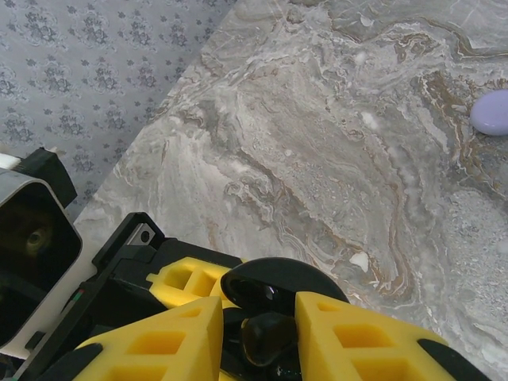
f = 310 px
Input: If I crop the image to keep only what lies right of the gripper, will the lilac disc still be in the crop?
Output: yes
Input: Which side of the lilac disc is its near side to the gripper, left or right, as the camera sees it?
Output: left
